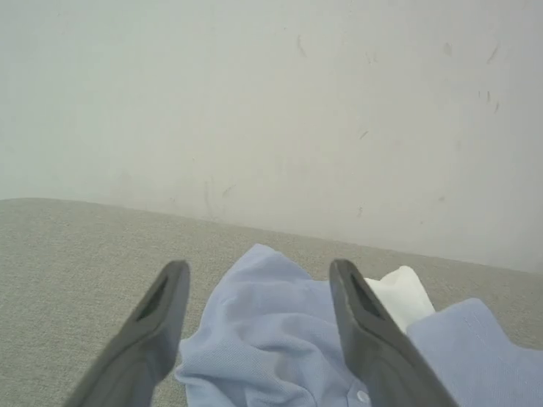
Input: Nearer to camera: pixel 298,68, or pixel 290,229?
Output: pixel 298,68
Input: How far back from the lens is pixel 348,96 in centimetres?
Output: 53.8
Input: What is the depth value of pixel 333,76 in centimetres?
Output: 52.8
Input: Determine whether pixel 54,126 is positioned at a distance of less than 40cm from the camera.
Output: No.
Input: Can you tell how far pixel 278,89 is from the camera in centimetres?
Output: 54.2
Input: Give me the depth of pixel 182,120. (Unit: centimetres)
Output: 57.4
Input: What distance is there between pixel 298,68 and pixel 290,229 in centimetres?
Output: 26.6
